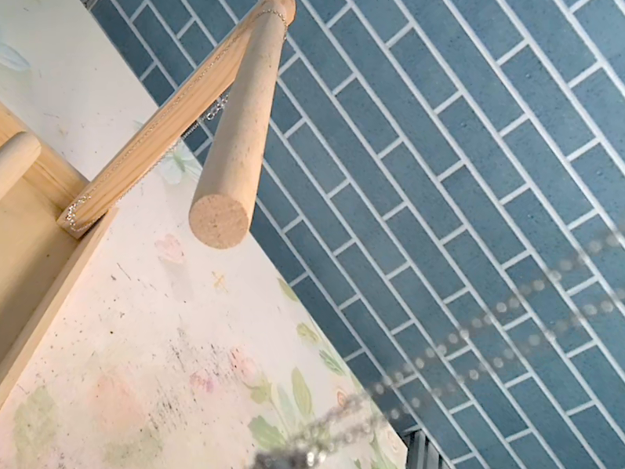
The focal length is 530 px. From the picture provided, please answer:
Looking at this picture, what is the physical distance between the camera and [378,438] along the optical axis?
667mm

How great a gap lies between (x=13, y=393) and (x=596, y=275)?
1.988 feet

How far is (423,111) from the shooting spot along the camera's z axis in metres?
0.631

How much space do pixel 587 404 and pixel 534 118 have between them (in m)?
0.342

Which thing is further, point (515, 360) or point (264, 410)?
point (515, 360)

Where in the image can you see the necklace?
[285,465]

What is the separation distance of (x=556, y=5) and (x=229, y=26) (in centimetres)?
37.9

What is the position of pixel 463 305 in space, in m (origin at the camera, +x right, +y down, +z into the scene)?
(0.189, 0.082, 0.698)

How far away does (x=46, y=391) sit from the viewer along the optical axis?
347 millimetres

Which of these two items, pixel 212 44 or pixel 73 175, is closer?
pixel 73 175

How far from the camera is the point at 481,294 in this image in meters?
0.687

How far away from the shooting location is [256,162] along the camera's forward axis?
0.545ft

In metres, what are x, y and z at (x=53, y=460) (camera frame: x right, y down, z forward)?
(-0.162, 0.130, 0.330)

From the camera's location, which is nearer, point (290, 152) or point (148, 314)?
point (148, 314)

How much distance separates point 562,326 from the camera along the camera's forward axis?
2.213 feet

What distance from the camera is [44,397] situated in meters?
0.344

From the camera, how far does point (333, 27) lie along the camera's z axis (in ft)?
2.051

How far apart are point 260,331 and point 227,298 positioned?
0.053 meters
